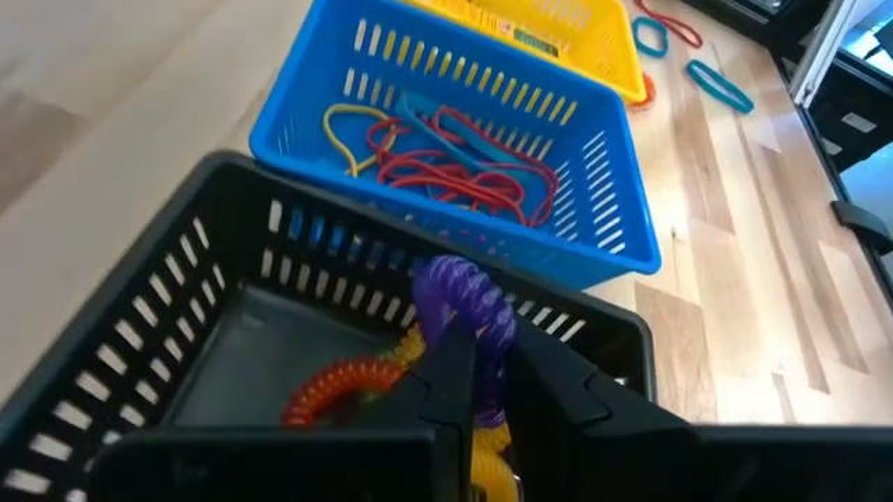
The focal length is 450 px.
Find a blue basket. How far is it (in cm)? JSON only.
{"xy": [377, 49], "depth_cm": 21.6}
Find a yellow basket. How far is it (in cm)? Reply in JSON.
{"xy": [575, 32], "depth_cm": 31.4}
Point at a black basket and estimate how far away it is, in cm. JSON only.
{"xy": [265, 260], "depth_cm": 16.1}
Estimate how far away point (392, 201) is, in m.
0.144
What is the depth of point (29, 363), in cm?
13.4
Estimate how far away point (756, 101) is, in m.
0.453
